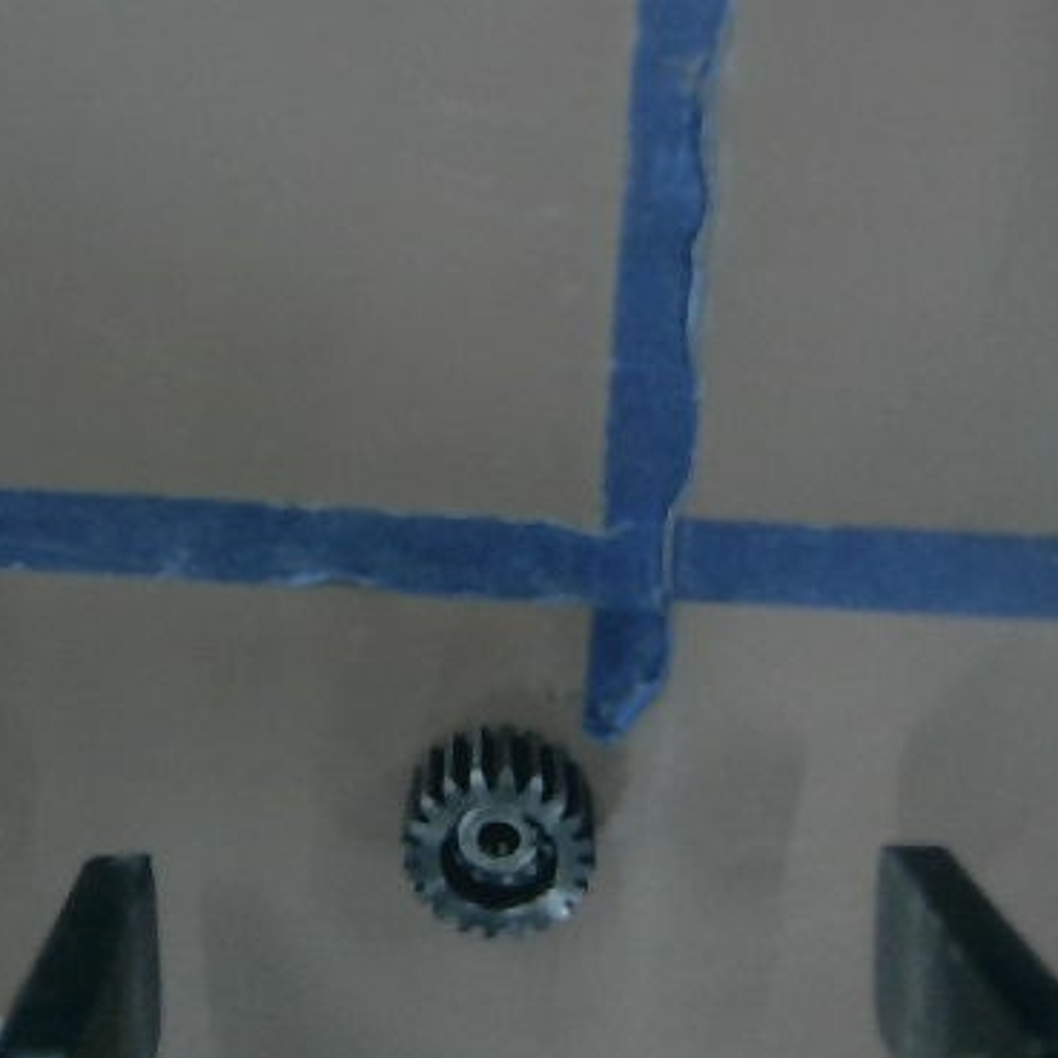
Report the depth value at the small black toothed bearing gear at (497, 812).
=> 15.1 centimeters.
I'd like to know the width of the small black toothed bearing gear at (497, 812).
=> 2.1 centimeters.
